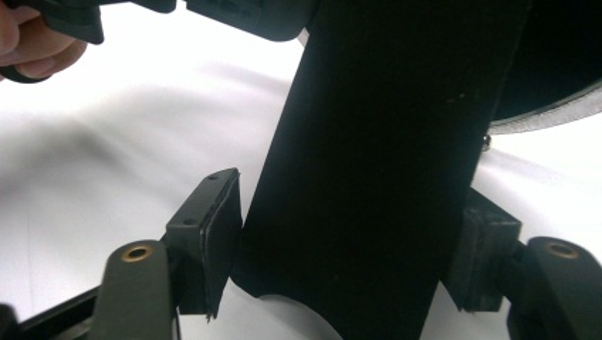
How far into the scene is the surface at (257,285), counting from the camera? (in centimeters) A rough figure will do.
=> 11 centimeters
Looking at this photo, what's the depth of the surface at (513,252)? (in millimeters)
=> 67 millimeters
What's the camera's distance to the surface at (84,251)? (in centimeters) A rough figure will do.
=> 13 centimeters
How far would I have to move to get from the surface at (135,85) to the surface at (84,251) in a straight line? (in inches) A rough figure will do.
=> 5 inches
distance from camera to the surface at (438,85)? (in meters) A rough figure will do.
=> 0.08 meters
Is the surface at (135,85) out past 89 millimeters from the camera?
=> yep
